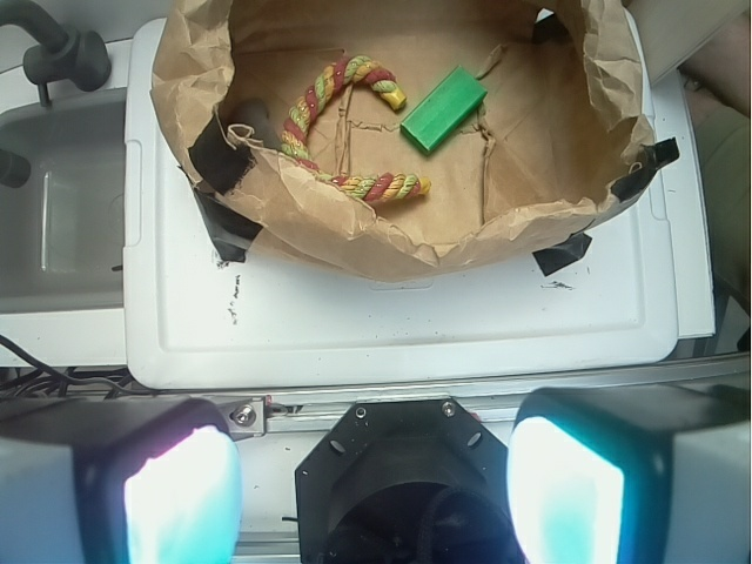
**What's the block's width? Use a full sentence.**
Width-wise, the block comes in at 3.0 centimeters.

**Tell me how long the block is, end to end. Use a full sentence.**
Based on the photo, the length of the block is estimated at 6.4 centimeters.

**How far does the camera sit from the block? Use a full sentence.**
The depth of the block is 27.1 centimeters.

